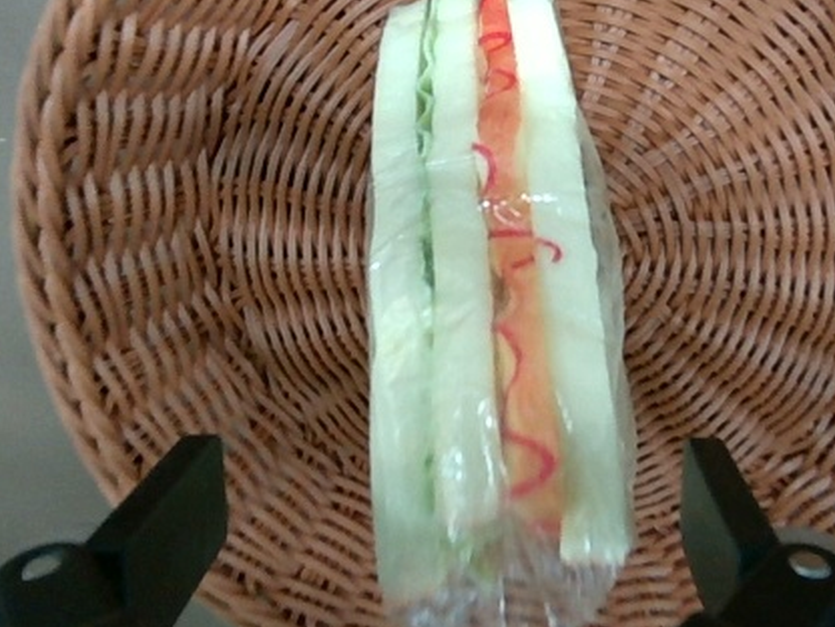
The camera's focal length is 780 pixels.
If a depth image from this camera shows near things brighter, would the sandwich at (496, 352) appear darker than the basket weave at (151, 129)?
no
Suppose the basket weave at (151, 129) gets carried past the sandwich at (496, 352) to its far side. Would it go right or left across the image?
right
If I want a cropped picture showing the basket weave at (151, 129) without the sandwich at (496, 352), should I cut from the left or right side?
right
